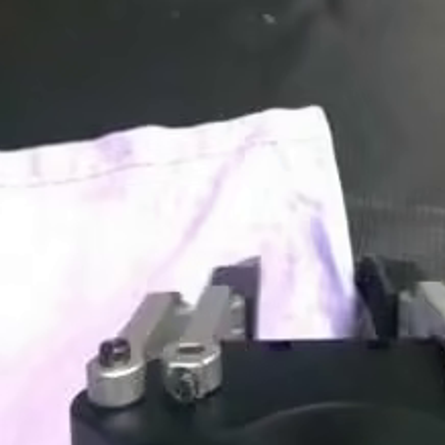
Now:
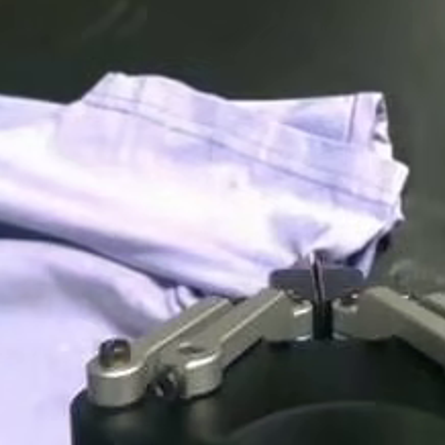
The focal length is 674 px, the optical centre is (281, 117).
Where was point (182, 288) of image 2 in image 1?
out of view
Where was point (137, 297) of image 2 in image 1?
out of view
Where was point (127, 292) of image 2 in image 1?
out of view
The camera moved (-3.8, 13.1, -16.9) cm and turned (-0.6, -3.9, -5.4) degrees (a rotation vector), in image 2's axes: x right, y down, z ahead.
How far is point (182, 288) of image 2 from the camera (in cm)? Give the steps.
Same point in image 1: out of view, so can't triangulate
Depth ≈ 25.7 cm
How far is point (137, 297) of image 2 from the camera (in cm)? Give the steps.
Same point in image 1: out of view, so can't triangulate
Depth ≈ 25.6 cm
